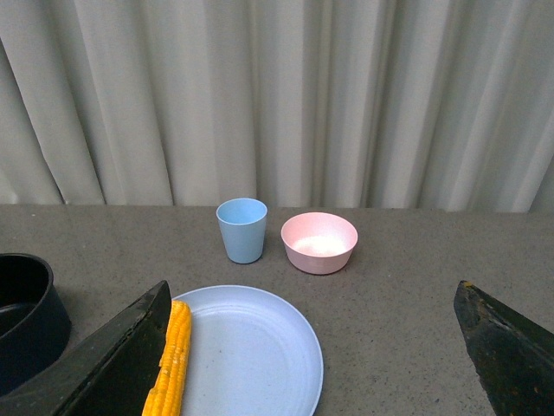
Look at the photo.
Please estimate the fingertips' distance from the plate at x=256, y=357. Close to 32.9 cm.
In a straight line, how far is the corn at x=164, y=398 from the fingertips? Estimated at 28.4 cm.
